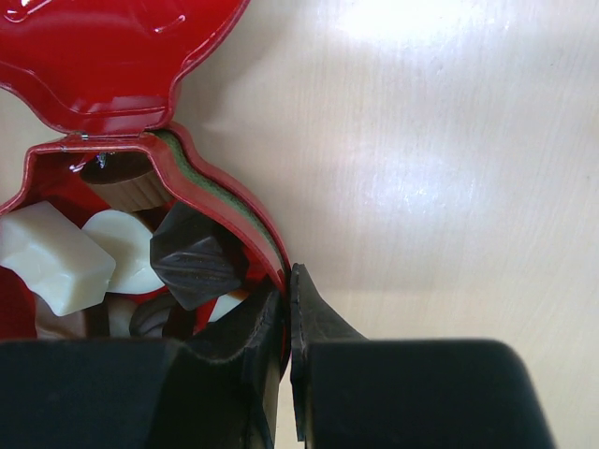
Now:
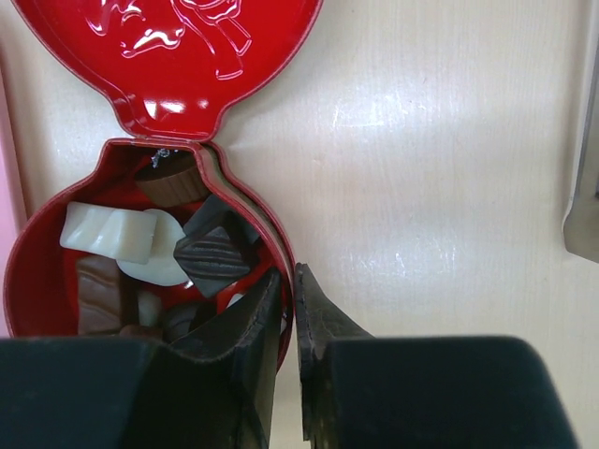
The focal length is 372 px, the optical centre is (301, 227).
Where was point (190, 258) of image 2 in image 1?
moved
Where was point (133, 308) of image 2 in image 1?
moved
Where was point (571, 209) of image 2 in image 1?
out of view
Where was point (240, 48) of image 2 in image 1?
out of view
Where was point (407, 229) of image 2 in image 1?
[422, 89]
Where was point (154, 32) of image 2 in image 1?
out of view
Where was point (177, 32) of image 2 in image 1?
out of view
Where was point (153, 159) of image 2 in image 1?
moved
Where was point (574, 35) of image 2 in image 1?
out of view
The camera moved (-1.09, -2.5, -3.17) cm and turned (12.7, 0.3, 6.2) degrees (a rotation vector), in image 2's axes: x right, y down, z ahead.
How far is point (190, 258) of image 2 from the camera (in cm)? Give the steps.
Match in image 1: it moved, so can't triangulate
Estimated depth ≈ 14.4 cm
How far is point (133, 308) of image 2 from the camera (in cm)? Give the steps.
Match in image 1: it moved, so can't triangulate
Estimated depth ≈ 15.6 cm
